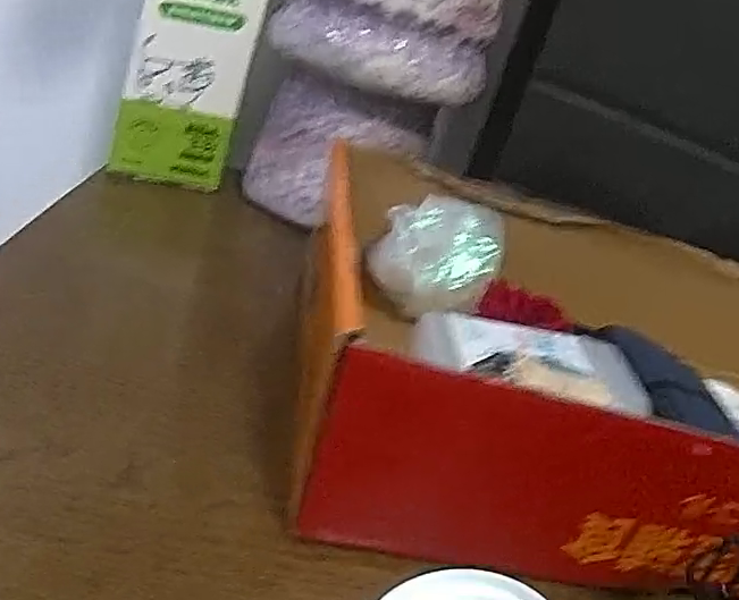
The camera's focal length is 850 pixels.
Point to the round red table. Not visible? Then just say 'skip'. skip
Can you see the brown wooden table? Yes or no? Yes
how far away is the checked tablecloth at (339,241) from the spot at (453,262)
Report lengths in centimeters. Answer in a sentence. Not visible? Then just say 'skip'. skip
